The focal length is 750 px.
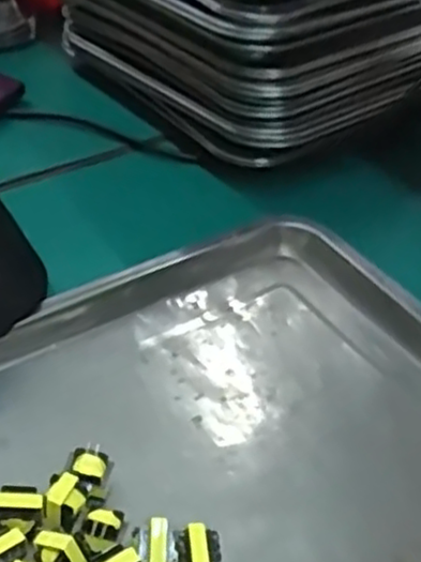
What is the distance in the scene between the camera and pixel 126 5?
657mm

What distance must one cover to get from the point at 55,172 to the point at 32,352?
0.228 metres

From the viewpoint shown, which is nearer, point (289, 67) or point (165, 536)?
point (165, 536)

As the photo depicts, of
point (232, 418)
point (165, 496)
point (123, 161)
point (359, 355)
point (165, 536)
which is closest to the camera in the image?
point (165, 536)

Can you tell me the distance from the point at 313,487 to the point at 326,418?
53mm

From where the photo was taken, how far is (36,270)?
1.467 feet

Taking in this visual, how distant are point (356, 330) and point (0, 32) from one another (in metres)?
0.498

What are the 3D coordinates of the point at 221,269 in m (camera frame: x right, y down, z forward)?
(0.007, -0.006, 0.512)

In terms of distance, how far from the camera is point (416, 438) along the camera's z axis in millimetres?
431

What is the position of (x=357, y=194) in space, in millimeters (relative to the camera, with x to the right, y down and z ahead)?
(117, -67, 632)

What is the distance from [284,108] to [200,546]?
1.146 ft

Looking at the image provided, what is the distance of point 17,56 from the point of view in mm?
785

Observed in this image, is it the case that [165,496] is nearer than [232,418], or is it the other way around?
[165,496]

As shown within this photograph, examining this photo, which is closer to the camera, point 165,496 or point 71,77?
point 165,496

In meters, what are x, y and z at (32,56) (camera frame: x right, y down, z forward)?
(-0.181, -0.223, 0.787)

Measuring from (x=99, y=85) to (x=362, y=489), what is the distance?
0.495 m

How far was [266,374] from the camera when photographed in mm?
459

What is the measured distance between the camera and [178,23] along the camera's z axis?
0.601 m

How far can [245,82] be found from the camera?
22.73 inches

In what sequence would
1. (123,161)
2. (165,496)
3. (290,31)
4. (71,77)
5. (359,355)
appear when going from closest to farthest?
1. (165,496)
2. (359,355)
3. (290,31)
4. (123,161)
5. (71,77)

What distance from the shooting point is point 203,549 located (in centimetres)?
33.6

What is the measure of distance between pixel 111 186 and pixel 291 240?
172 millimetres

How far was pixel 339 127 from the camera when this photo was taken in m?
0.612
